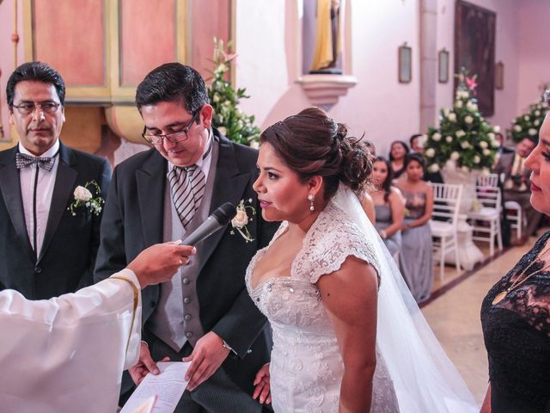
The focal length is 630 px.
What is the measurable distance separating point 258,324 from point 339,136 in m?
0.72

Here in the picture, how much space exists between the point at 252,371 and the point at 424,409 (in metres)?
0.60

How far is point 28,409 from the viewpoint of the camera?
5.02 ft

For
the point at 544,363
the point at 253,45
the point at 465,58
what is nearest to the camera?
the point at 544,363

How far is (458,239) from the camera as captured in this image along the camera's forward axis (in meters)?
7.61

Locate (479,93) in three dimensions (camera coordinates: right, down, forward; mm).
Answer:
(3750, -2068, 11617)

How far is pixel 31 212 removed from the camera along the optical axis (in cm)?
274

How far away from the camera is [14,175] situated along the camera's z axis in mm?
2752

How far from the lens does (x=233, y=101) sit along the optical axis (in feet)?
13.9

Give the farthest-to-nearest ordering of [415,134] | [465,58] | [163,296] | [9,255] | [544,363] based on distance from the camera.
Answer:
[465,58], [415,134], [9,255], [163,296], [544,363]

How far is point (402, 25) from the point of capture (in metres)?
8.62

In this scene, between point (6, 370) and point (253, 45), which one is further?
point (253, 45)

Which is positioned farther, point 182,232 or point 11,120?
point 11,120

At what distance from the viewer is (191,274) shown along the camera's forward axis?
7.10 ft

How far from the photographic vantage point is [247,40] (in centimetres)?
582

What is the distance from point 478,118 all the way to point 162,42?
4.80 metres

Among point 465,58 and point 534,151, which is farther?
point 465,58

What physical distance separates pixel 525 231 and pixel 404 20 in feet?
11.3

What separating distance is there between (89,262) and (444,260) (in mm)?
5720

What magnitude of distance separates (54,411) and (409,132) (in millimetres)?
8000

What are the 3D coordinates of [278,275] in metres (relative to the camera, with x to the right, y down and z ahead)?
(0.01, 0.21, 1.89)

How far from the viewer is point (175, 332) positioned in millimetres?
2189

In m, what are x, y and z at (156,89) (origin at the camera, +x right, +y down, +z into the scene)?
(-0.40, -0.39, 2.14)
